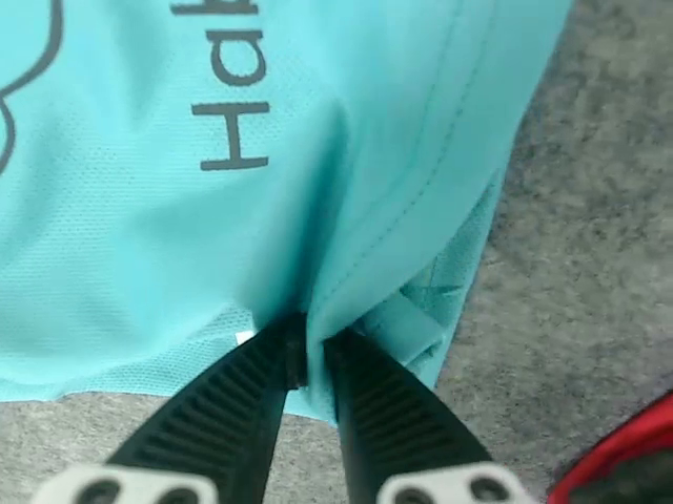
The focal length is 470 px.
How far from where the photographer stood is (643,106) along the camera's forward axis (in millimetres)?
115

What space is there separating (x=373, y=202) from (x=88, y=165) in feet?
0.226

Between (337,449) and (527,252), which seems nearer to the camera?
(527,252)

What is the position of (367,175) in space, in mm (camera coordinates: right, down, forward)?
(5, -18, 112)

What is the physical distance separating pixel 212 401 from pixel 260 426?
11 mm

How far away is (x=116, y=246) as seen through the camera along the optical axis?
0.125 m

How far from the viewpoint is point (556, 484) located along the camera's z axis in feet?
0.628

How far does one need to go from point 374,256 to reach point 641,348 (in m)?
0.100

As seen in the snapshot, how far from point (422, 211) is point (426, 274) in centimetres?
2.5

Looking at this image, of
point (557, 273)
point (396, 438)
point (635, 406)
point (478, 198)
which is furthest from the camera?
point (635, 406)

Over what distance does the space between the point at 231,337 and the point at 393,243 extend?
6.0cm

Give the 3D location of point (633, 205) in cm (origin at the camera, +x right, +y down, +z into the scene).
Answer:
(7.7, -1.3, 12.9)

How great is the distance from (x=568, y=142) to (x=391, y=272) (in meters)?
0.055

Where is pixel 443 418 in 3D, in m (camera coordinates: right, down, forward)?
(0.018, 0.032, 0.092)

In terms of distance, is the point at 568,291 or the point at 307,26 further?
the point at 568,291

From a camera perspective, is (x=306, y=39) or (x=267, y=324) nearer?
(x=306, y=39)

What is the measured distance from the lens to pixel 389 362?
110mm

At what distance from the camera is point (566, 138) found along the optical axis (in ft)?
0.393

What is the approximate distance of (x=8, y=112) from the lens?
10.7 centimetres

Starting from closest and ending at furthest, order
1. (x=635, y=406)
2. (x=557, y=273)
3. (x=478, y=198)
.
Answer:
1. (x=478, y=198)
2. (x=557, y=273)
3. (x=635, y=406)

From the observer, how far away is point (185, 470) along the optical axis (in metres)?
0.078

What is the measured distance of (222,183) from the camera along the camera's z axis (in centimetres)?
11.7

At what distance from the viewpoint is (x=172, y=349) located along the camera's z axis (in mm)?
147
